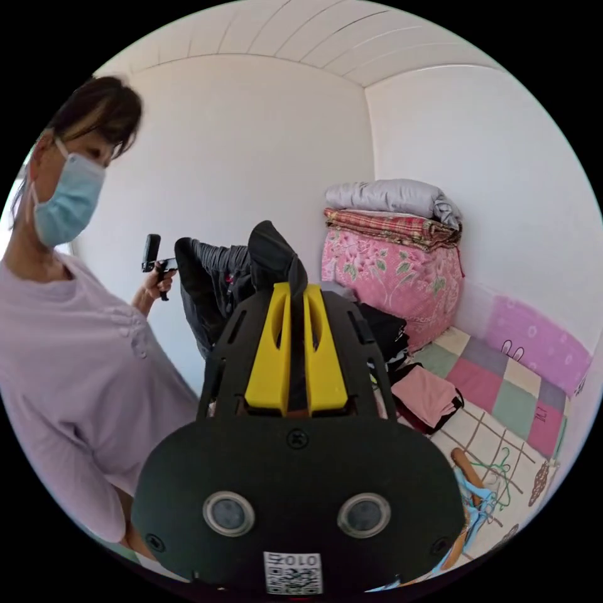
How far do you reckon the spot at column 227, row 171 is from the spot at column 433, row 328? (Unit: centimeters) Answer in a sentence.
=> Between the spot at column 227, row 171 and the spot at column 433, row 328, the distance is 185.5 centimeters.
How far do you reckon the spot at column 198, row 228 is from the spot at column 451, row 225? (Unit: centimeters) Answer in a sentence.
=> Between the spot at column 198, row 228 and the spot at column 451, row 225, the distance is 164.9 centimeters.
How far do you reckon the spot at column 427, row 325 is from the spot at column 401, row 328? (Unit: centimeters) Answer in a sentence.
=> Between the spot at column 427, row 325 and the spot at column 401, row 328, the distance is 36.5 centimeters.
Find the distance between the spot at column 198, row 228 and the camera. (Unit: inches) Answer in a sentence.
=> The z-distance from the camera to the spot at column 198, row 228 is 38.6 inches.
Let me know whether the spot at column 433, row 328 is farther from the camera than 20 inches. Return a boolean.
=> true
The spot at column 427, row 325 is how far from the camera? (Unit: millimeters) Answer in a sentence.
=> In this image, the depth of the spot at column 427, row 325 is roughly 1037 millimeters.
